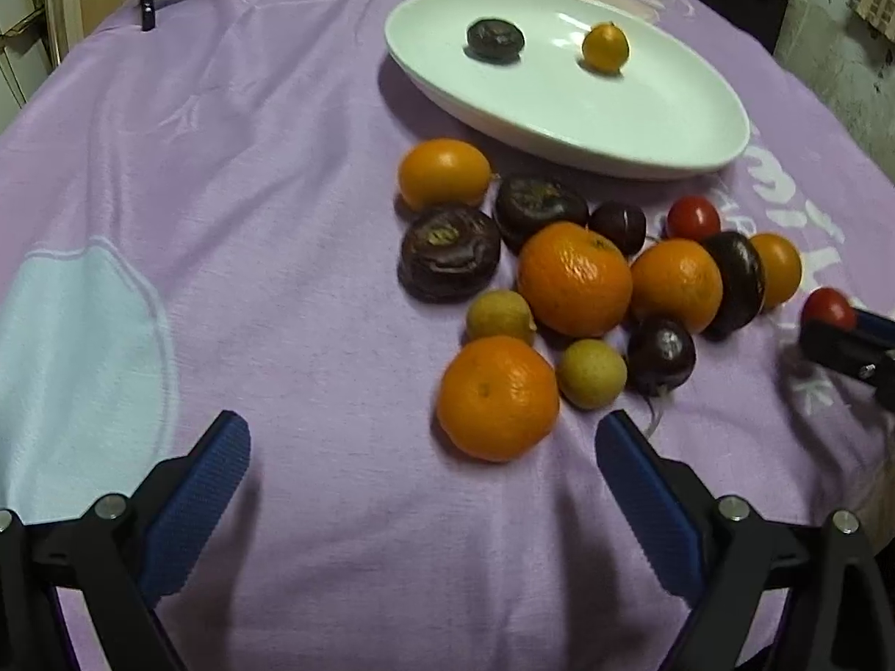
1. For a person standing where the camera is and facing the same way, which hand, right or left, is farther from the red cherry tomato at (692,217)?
left
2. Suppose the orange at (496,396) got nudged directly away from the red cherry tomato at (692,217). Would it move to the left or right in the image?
left
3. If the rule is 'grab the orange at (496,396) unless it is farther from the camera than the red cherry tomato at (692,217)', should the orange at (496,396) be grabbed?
yes
